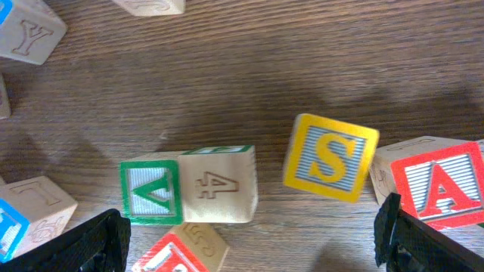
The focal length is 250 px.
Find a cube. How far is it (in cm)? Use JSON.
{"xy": [331, 143], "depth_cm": 9.6}
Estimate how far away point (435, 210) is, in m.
0.09
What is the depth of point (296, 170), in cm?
9.9
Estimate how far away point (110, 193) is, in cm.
15.0
